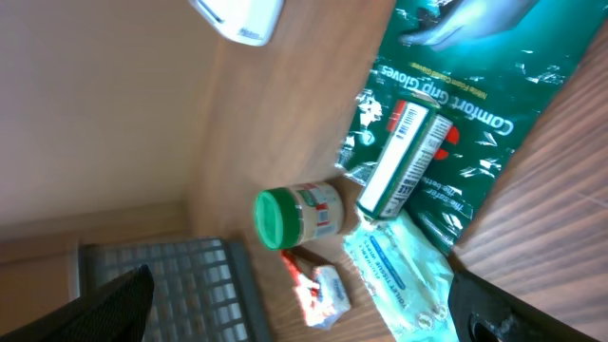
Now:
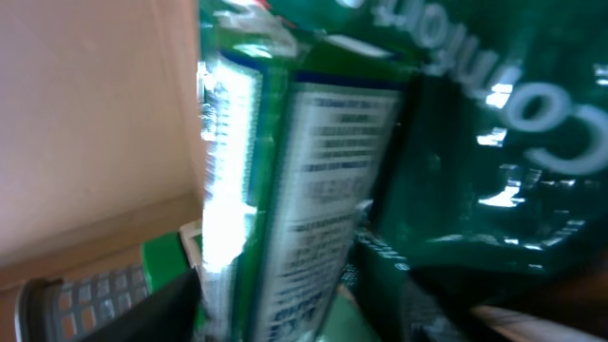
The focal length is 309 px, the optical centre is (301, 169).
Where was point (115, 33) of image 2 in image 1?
[179, 55]
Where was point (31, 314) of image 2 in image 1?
[83, 264]
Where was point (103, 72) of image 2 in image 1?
[156, 82]
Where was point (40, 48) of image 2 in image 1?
[120, 55]
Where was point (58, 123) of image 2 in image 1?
[100, 115]
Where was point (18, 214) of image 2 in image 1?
[18, 192]
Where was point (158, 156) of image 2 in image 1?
[165, 160]
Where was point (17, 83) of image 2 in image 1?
[89, 77]
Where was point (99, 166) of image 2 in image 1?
[112, 160]
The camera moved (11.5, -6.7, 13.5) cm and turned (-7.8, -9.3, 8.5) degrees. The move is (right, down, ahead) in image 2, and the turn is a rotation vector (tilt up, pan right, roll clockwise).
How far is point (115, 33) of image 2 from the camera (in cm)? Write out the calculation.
Same point in image 1: (179, 55)
Lens distortion: small
With the camera's turn undone = (179, 55) rotated by (7.8, 9.3, -8.5) degrees = (210, 29)
Disparity in x = 210 - 115 = 95 px
Pixels from centre = 210 - 301 = -91 px
Depth = (focal length · move right - pixels from centre · move ahead) / disparity = (309 · 11.5 - (-91) · 13.5) / 95 = (3553.5 - (-1228.5)) / 95 = 4782 / 95 = 50.3 cm
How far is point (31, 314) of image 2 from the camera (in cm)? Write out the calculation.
Same point in image 1: (83, 264)
Lens distortion: small
With the camera's turn undone = (83, 264) rotated by (7.8, 9.3, -8.5) degrees = (168, 237)
Disparity in x = 168 - 31 = 137 px
Pixels from centre = 168 - 301 = -133 px
Depth = (focal length · move right - pixels from centre · move ahead) / disparity = (309 · 11.5 - (-133) · 13.5) / 137 = (3553.5 - (-1795.5)) / 137 = 5349 / 137 = 39.0 cm
